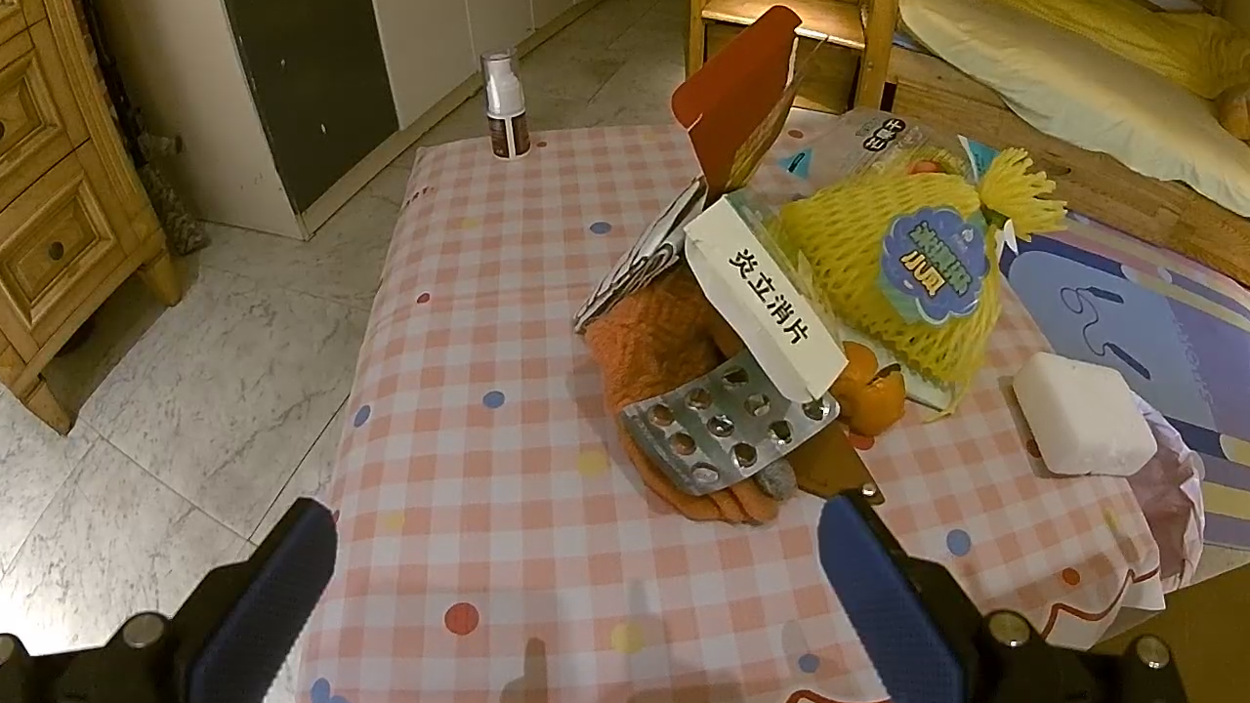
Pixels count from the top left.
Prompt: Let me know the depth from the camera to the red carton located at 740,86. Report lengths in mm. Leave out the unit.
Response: 194

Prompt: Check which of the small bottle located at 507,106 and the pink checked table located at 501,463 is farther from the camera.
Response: small bottle

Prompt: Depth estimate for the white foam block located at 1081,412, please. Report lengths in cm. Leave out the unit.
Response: 24.1

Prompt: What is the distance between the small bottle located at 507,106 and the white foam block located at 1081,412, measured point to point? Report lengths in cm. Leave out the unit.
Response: 46.6

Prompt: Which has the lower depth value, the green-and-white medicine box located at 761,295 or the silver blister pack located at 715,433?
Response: green-and-white medicine box

